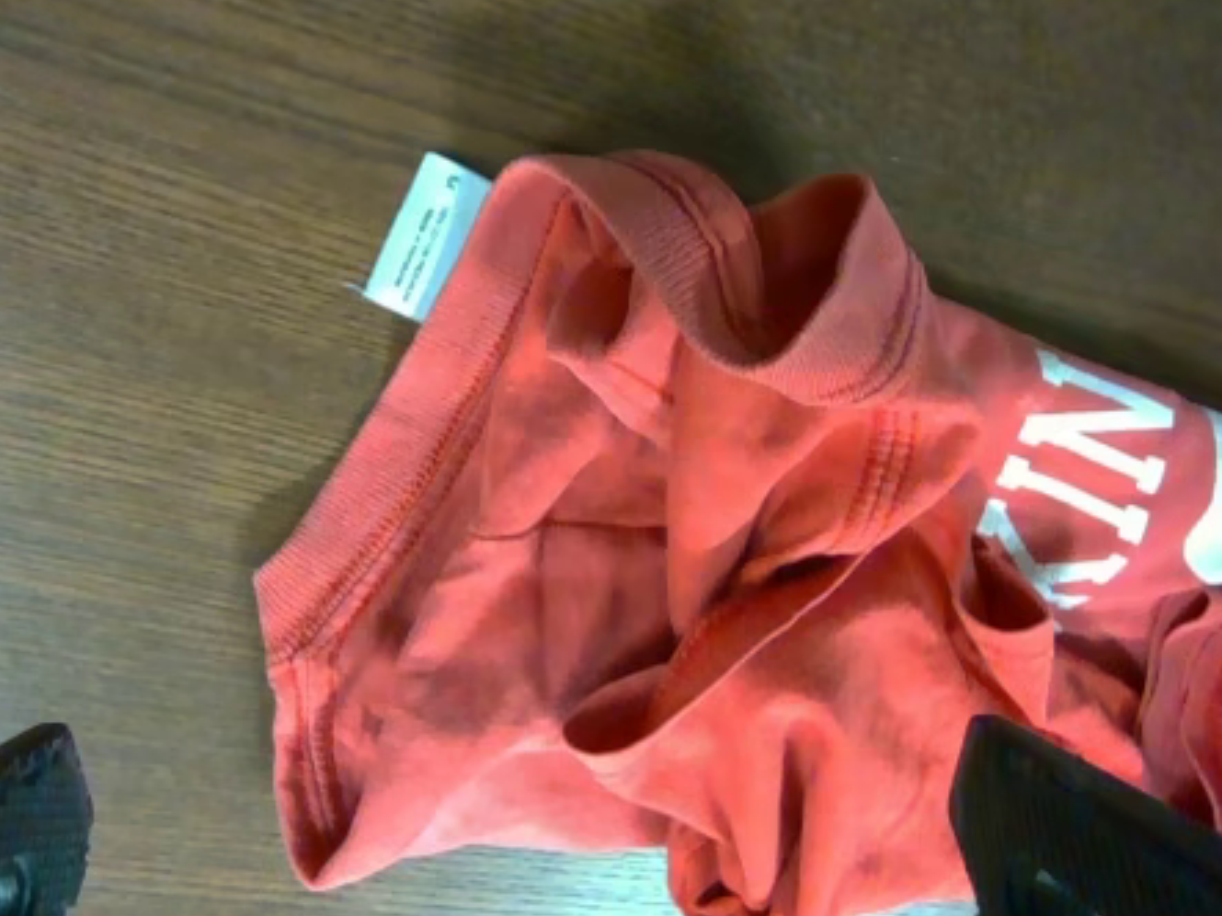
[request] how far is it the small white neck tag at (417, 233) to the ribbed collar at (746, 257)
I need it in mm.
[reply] 71mm
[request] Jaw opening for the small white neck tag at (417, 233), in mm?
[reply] 16mm
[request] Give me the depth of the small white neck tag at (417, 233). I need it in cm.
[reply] 19.2cm
